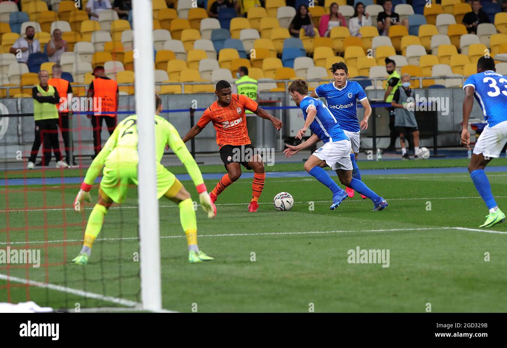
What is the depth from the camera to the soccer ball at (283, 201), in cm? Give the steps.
Opposite edges: (272, 201), (294, 201)
True span across the view ≈ 31.7 cm
Span in pixels = 294 − 272 = 22 px
Focal length ≈ 770 px
Depth = focal length × true span / span in pixels = 770 × 31.7 / 22 = 1109.5 cm
